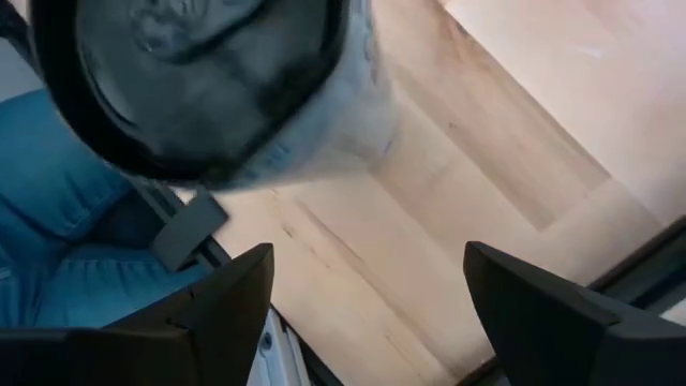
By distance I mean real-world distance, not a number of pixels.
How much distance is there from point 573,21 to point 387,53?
3.76 inches

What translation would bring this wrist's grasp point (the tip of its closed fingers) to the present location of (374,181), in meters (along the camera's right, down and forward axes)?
(0.010, -0.026, 0.096)

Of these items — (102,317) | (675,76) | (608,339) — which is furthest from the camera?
(102,317)

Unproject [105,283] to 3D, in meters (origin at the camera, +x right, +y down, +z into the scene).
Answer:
(-0.318, 0.121, 0.467)

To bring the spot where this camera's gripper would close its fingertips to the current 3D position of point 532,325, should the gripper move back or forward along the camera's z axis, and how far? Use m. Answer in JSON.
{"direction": "back", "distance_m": 0.035}

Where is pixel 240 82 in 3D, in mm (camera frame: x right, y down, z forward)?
(-15, -17, 53)

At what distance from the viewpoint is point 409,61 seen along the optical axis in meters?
0.20

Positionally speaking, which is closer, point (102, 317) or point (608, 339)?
point (608, 339)

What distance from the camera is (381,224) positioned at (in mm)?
207

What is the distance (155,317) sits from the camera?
0.201 ft

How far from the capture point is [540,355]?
0.07m

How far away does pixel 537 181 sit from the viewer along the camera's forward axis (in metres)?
0.19

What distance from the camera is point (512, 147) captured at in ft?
0.61

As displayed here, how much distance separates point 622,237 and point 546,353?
0.15m

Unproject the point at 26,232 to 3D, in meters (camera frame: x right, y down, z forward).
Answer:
(-0.452, 0.055, 0.496)

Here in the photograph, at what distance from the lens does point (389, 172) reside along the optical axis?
0.20 m

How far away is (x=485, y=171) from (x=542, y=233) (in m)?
0.05

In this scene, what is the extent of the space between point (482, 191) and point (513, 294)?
122 millimetres

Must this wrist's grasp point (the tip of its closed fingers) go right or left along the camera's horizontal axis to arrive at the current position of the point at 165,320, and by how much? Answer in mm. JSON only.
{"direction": "left", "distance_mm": 41}

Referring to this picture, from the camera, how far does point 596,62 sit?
175 mm

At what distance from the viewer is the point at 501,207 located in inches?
7.55

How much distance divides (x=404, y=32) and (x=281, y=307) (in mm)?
183

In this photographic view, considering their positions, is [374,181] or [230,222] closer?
[374,181]

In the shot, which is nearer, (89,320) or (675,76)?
(675,76)

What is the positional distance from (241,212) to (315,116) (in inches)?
7.14

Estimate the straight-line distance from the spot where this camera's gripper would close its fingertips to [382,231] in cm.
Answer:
9.9

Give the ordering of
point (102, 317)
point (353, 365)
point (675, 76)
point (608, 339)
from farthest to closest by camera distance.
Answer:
1. point (102, 317)
2. point (353, 365)
3. point (675, 76)
4. point (608, 339)
